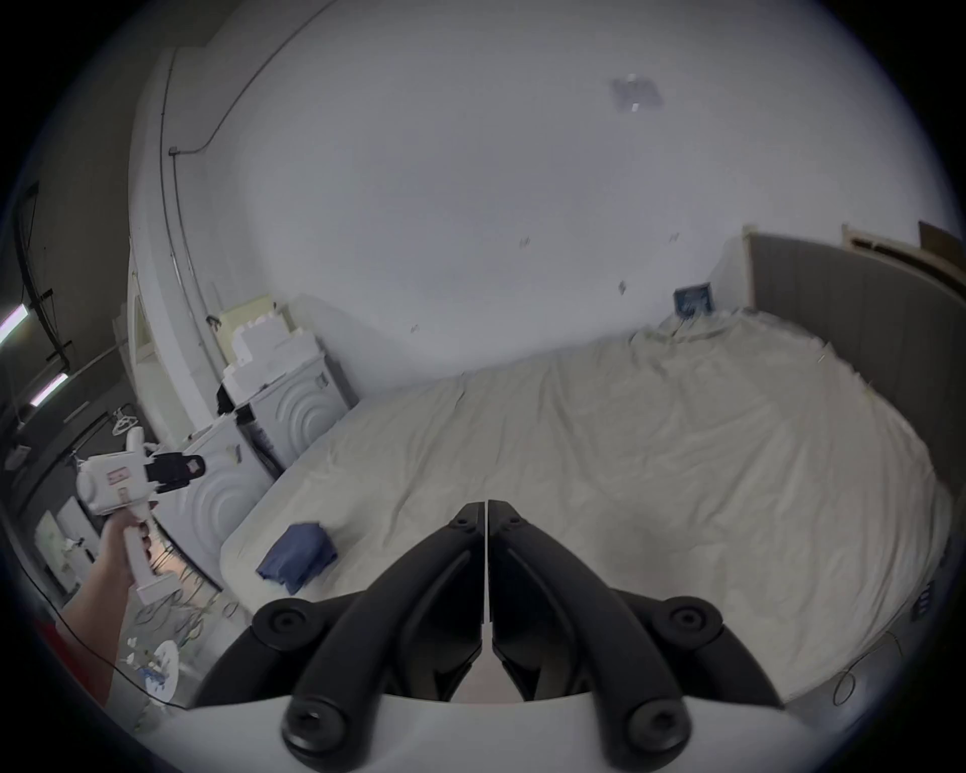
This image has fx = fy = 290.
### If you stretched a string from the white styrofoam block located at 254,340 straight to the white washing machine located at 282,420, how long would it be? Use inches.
17.1 inches

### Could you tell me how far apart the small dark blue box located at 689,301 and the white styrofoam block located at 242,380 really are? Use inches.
79.8 inches

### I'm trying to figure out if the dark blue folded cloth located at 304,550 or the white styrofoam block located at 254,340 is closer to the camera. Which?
The dark blue folded cloth

